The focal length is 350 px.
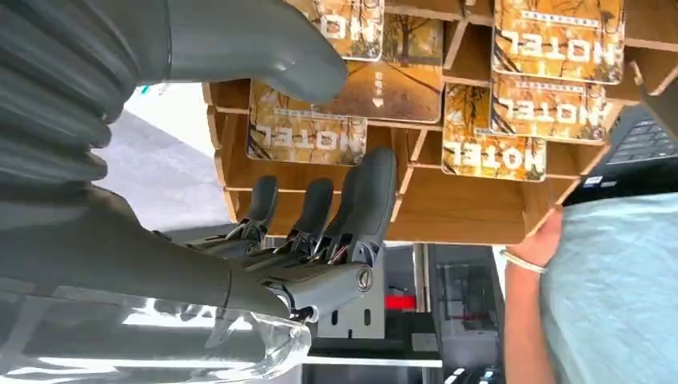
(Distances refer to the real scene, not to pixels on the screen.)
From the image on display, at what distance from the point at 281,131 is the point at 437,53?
77mm

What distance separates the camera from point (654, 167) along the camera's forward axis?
0.423 meters

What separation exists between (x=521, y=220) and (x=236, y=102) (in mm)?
202

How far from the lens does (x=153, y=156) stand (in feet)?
6.902

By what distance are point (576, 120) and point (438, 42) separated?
0.075 metres

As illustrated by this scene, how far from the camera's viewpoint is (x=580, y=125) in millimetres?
160

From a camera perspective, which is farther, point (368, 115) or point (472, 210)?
point (472, 210)

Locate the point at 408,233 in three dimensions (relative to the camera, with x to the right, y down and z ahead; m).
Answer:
(0.047, 0.026, 0.235)

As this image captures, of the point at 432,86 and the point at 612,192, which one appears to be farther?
the point at 612,192

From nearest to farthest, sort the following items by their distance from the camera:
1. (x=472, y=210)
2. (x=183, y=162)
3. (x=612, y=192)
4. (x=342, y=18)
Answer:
(x=342, y=18) → (x=472, y=210) → (x=612, y=192) → (x=183, y=162)

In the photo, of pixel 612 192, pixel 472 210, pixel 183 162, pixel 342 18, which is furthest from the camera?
pixel 183 162

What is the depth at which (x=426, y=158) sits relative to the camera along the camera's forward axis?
197 millimetres

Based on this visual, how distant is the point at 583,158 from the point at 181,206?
3162 mm

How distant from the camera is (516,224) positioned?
0.785 ft

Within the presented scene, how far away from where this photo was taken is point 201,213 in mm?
3160

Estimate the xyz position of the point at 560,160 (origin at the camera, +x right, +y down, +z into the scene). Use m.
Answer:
(0.130, -0.020, 0.203)

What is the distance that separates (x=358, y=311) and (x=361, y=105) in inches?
39.38

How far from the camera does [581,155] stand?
0.198 meters

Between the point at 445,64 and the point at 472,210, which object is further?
the point at 472,210

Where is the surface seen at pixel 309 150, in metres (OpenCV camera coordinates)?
(-0.014, -0.021, 0.159)

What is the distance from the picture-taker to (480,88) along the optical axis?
0.581 ft

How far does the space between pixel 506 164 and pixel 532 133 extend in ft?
0.067

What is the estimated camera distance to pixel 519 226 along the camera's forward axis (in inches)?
9.42
